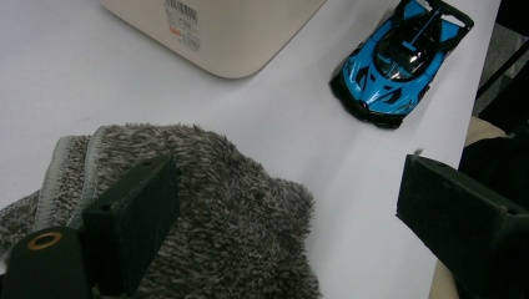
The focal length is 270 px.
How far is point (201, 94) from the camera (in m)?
0.21
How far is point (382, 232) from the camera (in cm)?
18.3
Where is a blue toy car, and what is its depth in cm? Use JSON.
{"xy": [381, 81], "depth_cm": 21.4}
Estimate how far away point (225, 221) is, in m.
0.11
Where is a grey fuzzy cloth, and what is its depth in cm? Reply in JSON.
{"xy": [230, 256], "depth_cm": 11.0}
